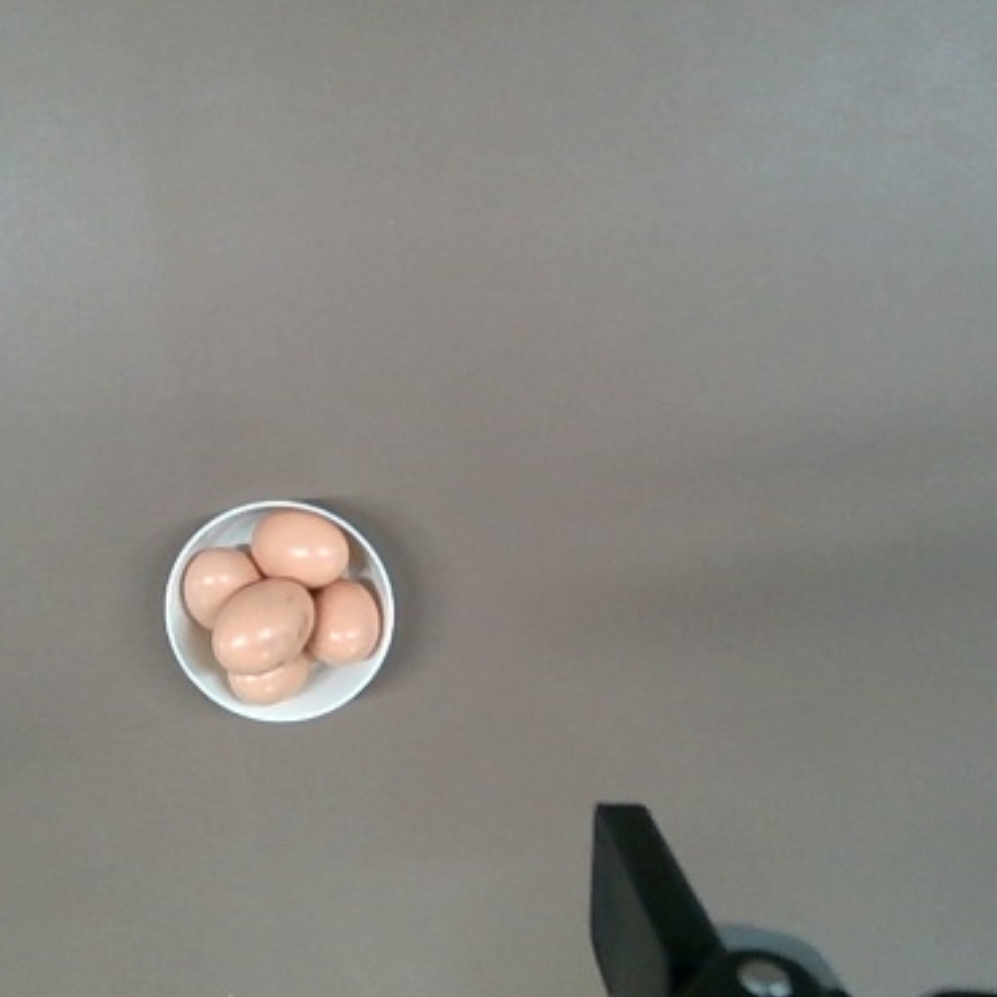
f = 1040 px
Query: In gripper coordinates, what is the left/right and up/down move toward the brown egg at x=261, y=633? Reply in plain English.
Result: In the end effector's frame, pointing the fingers straight at the brown egg at x=261, y=633 calls for a shift of 3.7 cm to the left and 7.2 cm down.
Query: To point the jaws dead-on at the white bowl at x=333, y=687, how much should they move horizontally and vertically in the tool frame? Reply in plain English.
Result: It's 0.2 cm to the left and 11.0 cm down.
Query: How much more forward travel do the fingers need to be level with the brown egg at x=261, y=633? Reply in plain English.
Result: Roughly 34.4 cm.
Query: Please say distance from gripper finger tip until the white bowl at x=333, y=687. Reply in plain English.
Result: I estimate 39.0 cm.
